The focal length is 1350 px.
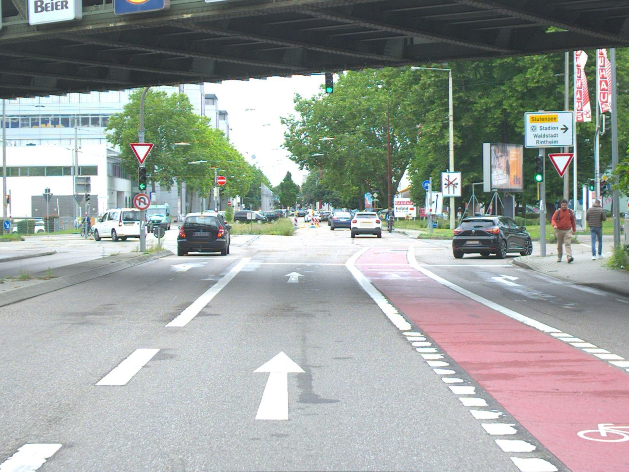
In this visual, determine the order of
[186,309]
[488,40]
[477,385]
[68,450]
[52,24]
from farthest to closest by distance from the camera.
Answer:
[488,40] > [52,24] > [186,309] > [477,385] > [68,450]

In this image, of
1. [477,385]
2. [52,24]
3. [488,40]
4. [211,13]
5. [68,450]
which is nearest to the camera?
[68,450]

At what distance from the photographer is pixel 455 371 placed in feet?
43.9

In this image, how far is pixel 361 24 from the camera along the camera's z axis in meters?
25.5

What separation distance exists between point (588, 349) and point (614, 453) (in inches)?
273

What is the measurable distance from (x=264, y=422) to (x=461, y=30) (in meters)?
19.4

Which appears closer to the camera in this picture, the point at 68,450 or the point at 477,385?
the point at 68,450

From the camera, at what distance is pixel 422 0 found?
22206mm

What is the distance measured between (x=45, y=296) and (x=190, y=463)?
51.6ft

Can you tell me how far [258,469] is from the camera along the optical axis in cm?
808

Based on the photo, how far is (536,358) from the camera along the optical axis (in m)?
14.5

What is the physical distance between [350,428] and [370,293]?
16450mm

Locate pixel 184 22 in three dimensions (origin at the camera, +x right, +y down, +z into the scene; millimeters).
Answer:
(-2376, -3873, 24554)

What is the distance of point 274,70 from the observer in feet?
115

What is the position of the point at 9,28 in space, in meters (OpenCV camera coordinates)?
(-6.09, -4.12, 26.89)

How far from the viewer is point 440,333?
57.4 feet

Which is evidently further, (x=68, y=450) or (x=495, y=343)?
(x=495, y=343)

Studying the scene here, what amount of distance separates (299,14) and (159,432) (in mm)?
15227

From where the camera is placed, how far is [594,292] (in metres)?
28.0

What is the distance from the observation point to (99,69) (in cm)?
3592

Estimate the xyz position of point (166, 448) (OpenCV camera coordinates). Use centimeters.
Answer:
(-96, 137, 876)

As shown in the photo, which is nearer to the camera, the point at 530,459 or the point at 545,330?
the point at 530,459

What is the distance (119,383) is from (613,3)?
16112 millimetres
